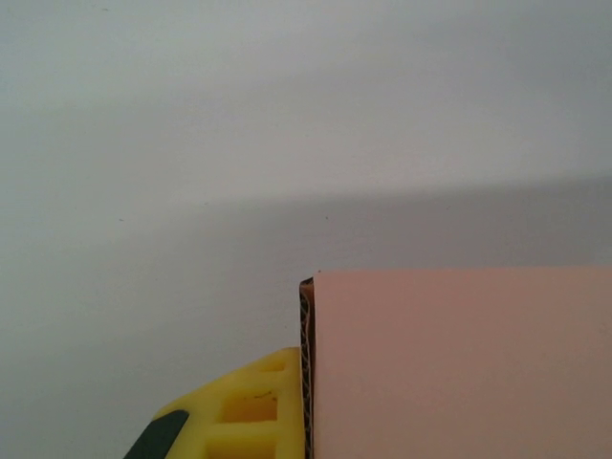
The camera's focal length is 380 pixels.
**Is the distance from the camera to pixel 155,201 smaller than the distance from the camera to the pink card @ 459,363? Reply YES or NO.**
NO.

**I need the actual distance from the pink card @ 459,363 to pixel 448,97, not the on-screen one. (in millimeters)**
211 millimeters.

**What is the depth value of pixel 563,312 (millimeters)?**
69 millimeters.

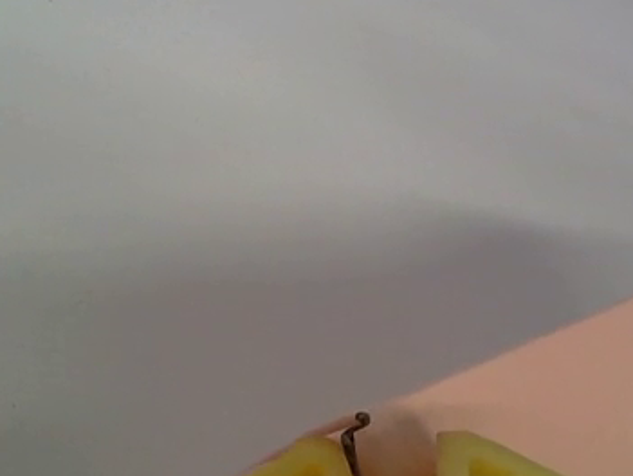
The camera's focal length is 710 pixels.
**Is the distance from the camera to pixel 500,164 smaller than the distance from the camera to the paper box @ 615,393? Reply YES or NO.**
NO.

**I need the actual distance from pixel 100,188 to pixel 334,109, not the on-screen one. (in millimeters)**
98 millimeters.

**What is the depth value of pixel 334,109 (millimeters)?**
261 millimeters.

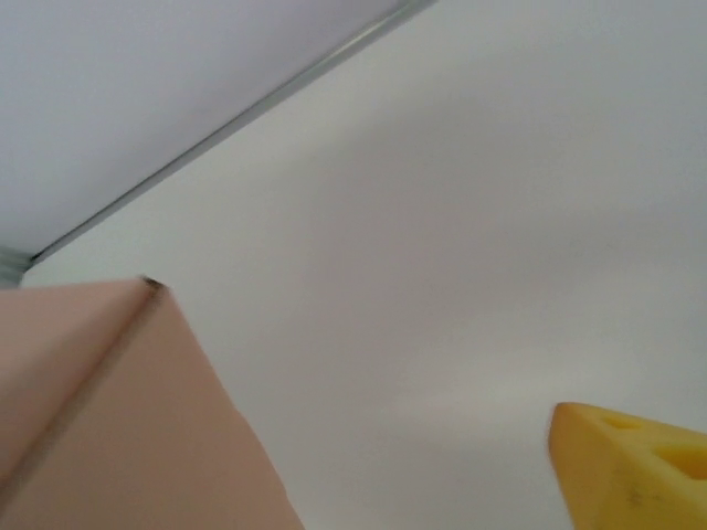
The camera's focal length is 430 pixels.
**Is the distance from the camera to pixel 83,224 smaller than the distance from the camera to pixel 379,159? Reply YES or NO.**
NO.

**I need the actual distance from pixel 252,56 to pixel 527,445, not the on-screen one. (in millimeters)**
354 millimeters.

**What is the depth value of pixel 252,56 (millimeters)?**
367 millimeters.

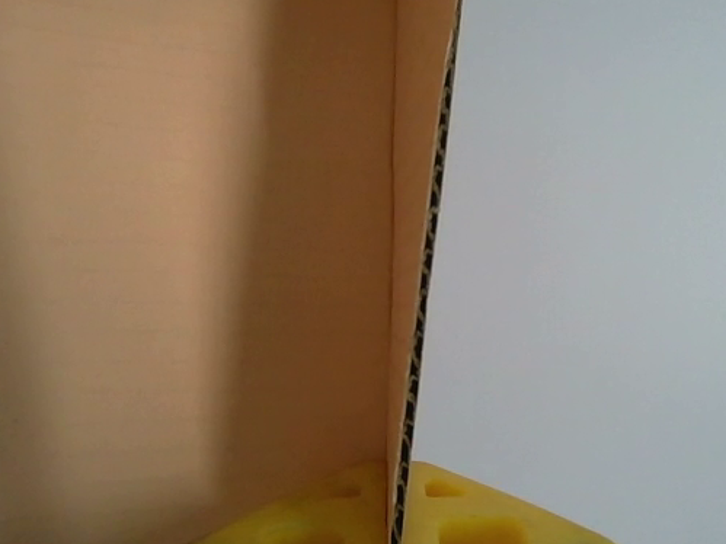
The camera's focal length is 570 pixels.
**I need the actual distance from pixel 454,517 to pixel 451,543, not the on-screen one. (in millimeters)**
3 millimeters.

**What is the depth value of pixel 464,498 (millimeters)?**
76 millimeters.

